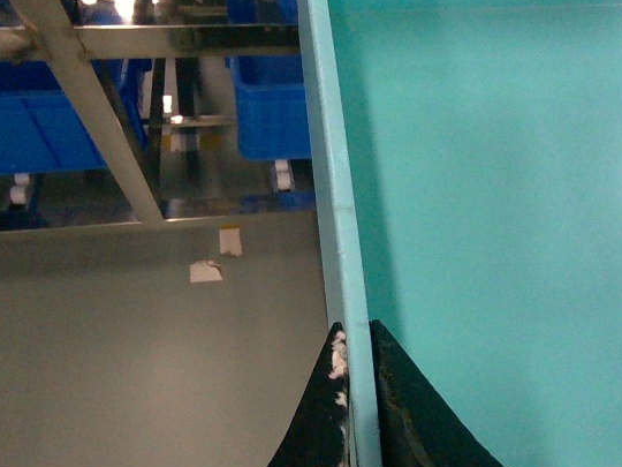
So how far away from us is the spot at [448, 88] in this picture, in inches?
The depth is 8.0 inches.
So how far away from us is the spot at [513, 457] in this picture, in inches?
The depth is 6.4 inches.
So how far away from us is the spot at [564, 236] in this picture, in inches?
The depth is 7.6 inches.
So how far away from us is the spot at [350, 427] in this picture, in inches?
The depth is 3.0 inches.
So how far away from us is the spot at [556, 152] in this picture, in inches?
The depth is 7.9 inches.
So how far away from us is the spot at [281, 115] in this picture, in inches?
The depth is 28.1 inches.
